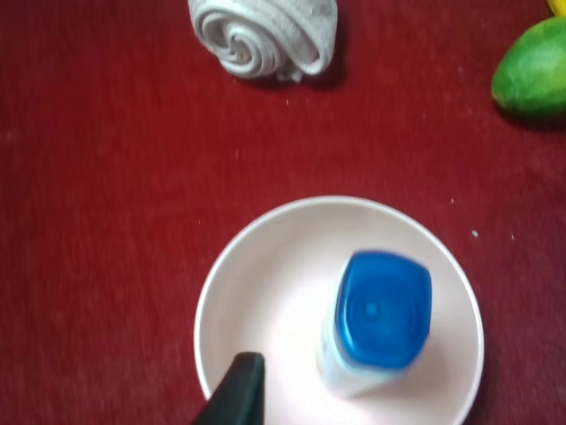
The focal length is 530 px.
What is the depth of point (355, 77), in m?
0.385
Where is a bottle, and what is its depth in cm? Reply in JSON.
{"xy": [376, 327], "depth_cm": 17.7}
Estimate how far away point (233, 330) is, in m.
0.301
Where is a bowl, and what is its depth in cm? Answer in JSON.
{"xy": [268, 294], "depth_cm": 32.4}
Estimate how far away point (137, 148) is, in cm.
36.5
